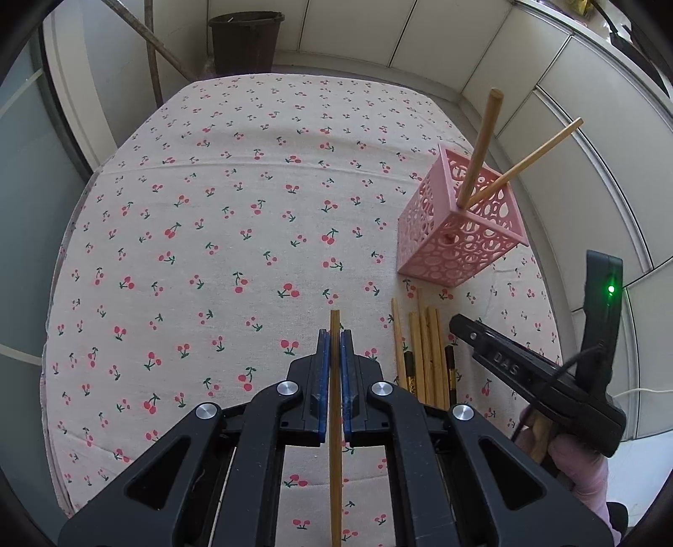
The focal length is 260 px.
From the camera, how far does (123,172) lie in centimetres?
22.1

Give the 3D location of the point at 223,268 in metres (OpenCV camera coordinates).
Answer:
(-0.096, -0.006, 0.208)

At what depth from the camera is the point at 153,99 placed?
0.455m

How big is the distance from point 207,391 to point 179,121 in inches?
13.56

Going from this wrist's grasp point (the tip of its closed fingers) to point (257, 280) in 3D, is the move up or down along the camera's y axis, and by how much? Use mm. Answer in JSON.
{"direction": "up", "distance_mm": 30}

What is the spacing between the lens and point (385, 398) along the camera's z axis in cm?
6.9

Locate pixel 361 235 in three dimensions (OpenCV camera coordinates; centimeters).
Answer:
(2.5, -3.8, 25.0)

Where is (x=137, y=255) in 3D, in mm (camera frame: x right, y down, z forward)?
(-187, -19, 192)

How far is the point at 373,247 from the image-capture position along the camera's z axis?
24.8 centimetres

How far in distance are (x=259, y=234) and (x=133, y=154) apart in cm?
23.2

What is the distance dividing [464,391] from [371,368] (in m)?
0.179

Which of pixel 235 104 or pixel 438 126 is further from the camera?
pixel 438 126

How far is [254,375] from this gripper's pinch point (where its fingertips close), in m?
0.090

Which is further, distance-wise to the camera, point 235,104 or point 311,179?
point 235,104

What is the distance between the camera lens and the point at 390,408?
0.066 metres

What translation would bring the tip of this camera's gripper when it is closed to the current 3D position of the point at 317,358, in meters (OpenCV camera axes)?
(-0.007, -0.004, -0.037)

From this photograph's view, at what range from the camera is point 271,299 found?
0.207 m

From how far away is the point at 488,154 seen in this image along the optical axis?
2.946 ft

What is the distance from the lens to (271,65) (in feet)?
2.300

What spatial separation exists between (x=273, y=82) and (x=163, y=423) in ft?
1.560

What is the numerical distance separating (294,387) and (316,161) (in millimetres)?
262

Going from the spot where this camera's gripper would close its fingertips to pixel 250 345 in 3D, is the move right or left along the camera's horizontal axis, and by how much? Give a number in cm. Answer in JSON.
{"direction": "left", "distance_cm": 6.7}

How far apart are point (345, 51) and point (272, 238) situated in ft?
3.608

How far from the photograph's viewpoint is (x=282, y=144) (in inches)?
10.92

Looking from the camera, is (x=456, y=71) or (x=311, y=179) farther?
(x=456, y=71)

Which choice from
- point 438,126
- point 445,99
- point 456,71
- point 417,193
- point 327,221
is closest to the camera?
point 417,193

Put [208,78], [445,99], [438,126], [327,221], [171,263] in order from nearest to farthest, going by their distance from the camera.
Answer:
[171,263]
[327,221]
[438,126]
[208,78]
[445,99]
